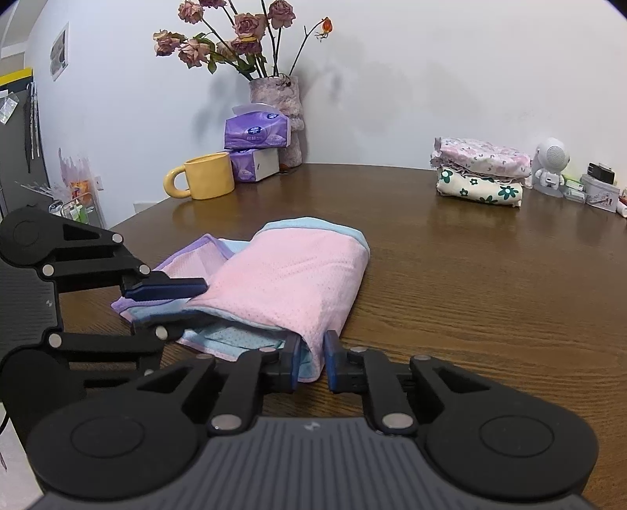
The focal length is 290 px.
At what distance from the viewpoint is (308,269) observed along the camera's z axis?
207 mm

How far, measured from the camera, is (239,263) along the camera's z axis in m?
0.223

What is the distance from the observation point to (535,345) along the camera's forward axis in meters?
0.165

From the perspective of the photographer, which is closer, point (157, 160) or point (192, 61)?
point (192, 61)

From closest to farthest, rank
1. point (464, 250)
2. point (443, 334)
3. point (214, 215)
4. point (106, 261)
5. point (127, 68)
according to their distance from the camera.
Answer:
1. point (106, 261)
2. point (443, 334)
3. point (464, 250)
4. point (214, 215)
5. point (127, 68)

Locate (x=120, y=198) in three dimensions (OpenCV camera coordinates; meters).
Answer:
(-1.008, -0.348, 1.260)

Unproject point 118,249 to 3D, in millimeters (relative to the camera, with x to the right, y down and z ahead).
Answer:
(-127, -11, 160)

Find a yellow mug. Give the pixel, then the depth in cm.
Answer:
[204, 177], 51.6 cm

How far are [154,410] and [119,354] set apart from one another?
0.301 feet

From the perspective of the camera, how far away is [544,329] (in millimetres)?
176

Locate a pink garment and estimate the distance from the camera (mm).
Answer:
[290,283], 194 mm

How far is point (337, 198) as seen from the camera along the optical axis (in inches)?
18.44

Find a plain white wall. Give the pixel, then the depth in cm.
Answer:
(431, 71), 54.0 cm

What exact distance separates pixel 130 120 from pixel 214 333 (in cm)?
127.3

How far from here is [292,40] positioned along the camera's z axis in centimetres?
62.1

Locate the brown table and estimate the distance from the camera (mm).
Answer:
[490, 275], 249 mm

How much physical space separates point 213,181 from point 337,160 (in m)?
0.364

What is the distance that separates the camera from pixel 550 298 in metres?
0.206

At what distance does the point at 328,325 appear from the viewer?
0.160 meters

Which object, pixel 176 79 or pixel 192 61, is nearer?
pixel 192 61

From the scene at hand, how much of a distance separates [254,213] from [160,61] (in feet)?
3.011
